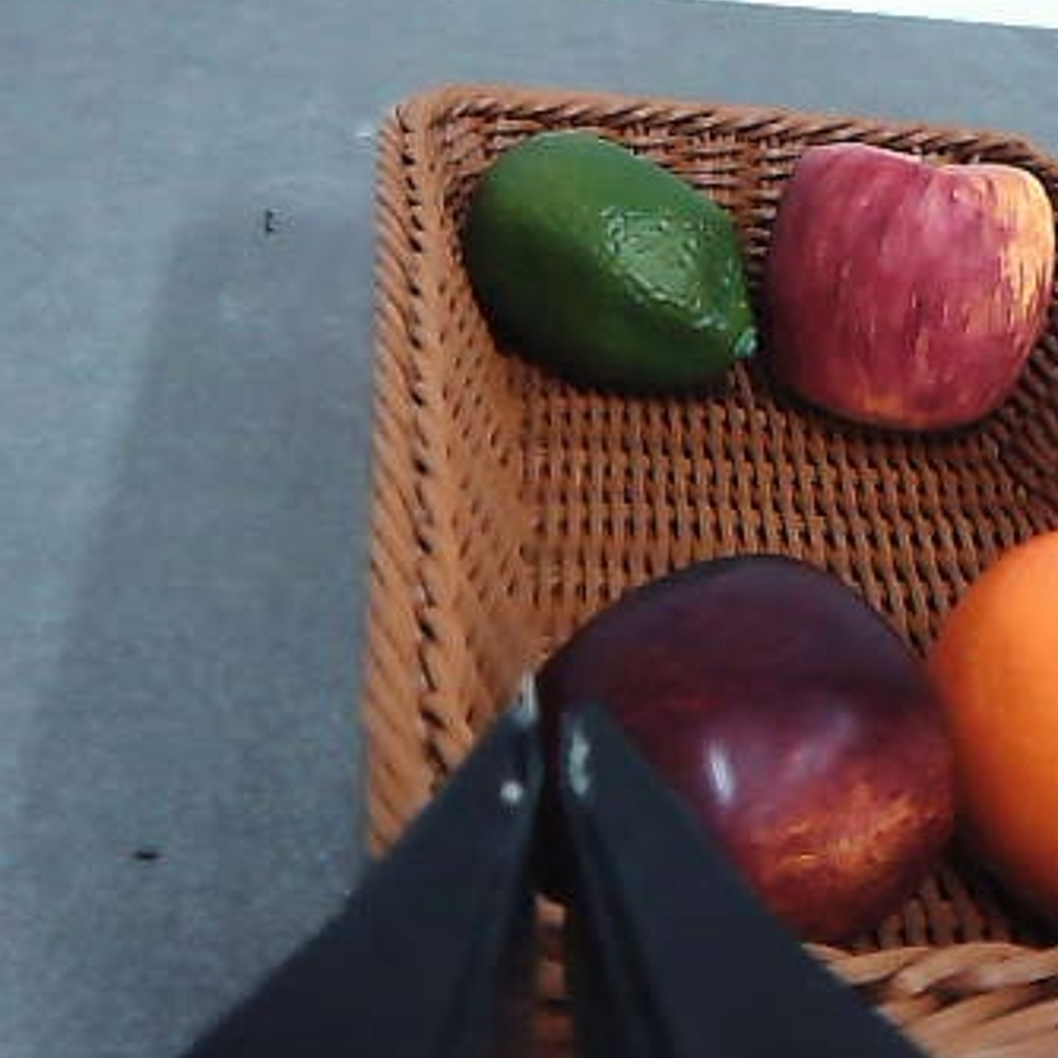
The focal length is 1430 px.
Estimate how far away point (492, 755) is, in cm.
11.4
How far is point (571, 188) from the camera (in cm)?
35.8
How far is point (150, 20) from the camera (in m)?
0.603
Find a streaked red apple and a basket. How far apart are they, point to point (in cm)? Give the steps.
Streaked red apple: pixel (907, 280), depth ≈ 33.6 cm
Basket: pixel (533, 495), depth ≈ 33.7 cm
Offset across the image ≈ 10.1 cm
Depth offset = 33.7 - 33.6 = 0.1 cm
Straight-line distance = sqrt(offset across the image^2 + depth offset^2) = sqrt(10.1^2 + 0.1^2) = 10.1 cm
